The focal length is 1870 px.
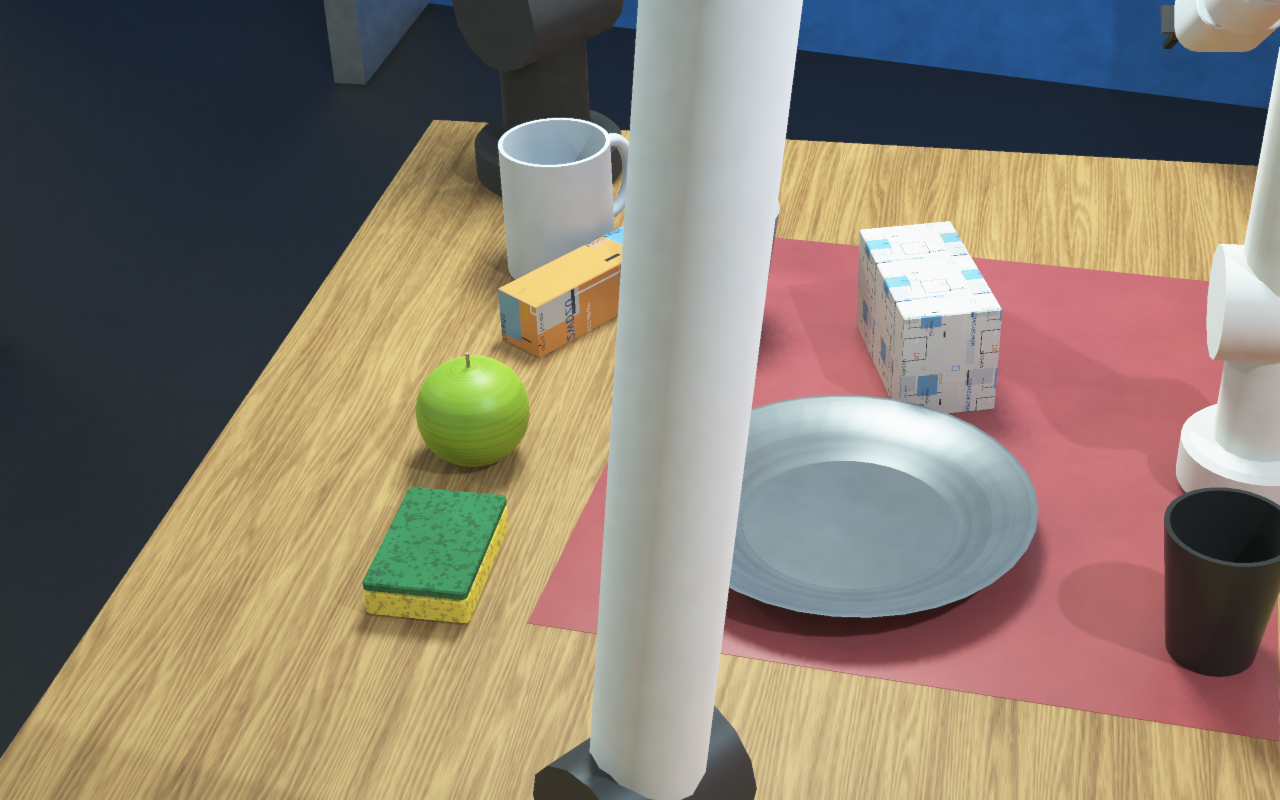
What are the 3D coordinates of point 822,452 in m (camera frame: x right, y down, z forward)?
(0.118, 0.034, 1.207)

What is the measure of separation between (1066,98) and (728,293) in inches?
120.40

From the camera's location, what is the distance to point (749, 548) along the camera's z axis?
1.130 m

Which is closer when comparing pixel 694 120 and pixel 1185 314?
pixel 694 120

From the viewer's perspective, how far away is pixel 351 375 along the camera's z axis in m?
1.317

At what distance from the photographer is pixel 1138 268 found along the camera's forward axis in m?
1.405

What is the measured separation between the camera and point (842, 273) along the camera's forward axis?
1.413 m

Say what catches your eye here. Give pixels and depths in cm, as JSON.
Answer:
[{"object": "cup", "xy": [1214, 591], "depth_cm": 98.9}, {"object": "box", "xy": [928, 317], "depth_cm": 120.6}]

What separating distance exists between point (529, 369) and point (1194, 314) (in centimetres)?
47.9

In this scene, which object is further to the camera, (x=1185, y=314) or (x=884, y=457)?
(x=1185, y=314)

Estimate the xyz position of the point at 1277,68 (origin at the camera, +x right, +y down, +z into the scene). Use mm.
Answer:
(345, -180, 1015)

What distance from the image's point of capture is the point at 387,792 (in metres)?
0.976

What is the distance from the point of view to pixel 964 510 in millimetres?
1151

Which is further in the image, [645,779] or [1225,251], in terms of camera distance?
[1225,251]

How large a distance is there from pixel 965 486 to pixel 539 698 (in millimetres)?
311

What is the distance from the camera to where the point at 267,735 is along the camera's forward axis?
39.97 inches

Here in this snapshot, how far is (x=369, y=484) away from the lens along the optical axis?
120.7 cm

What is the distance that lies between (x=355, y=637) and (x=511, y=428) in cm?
18.1
